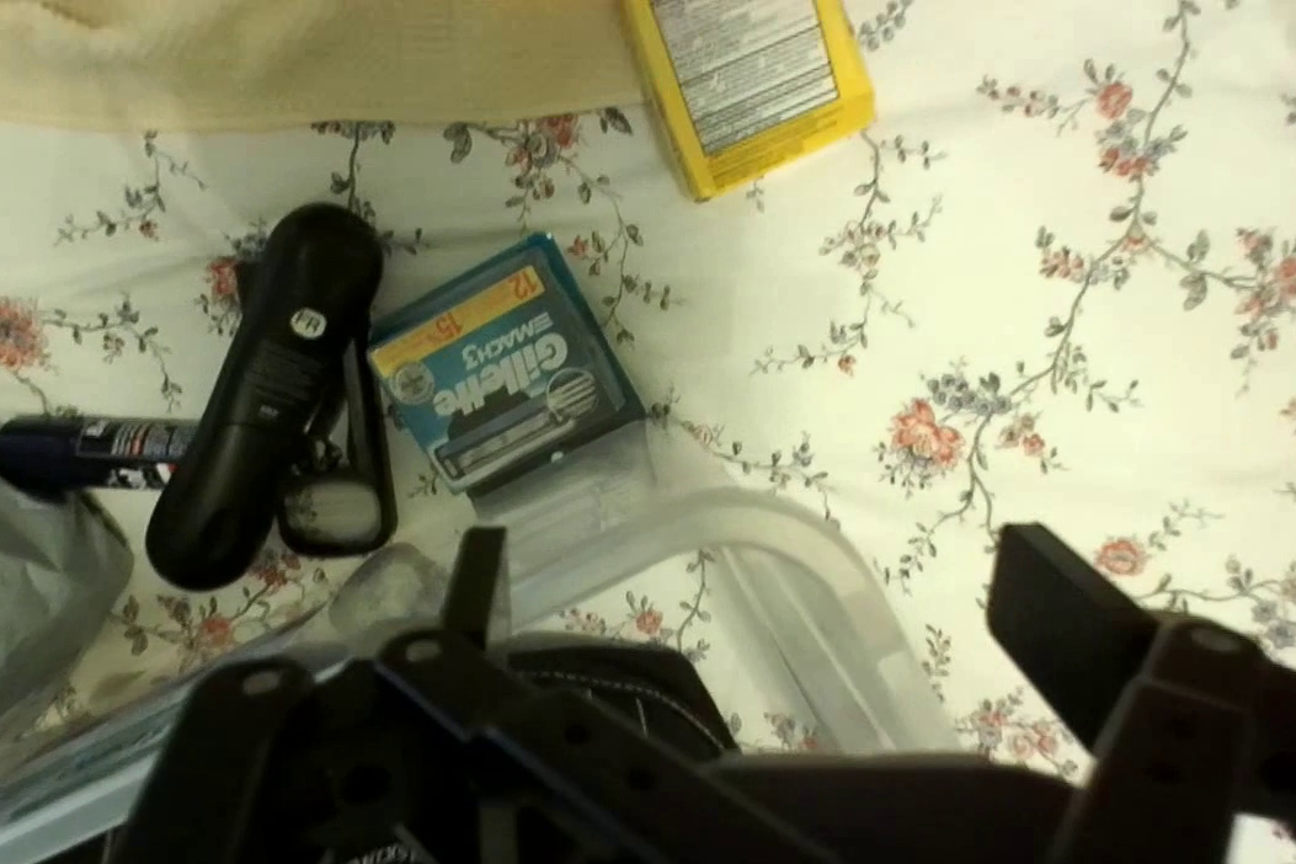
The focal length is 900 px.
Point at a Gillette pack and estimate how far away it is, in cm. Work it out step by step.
Position in the image: (496, 371)
Edge pixels: (398, 427), (596, 321)
Size in the image = √((596 - 398)² + (427 - 321)²) = 225 px
Actual size ≈ 10.5 cm
Depth = focal length × actual size / size in the image = 900 × 10.5 / 225 = 42.0 cm
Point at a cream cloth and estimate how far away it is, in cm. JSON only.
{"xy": [225, 63], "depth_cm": 38.8}
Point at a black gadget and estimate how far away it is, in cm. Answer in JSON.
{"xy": [268, 389], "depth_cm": 41.0}
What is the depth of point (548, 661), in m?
0.458
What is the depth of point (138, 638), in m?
0.499
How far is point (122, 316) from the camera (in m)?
0.448
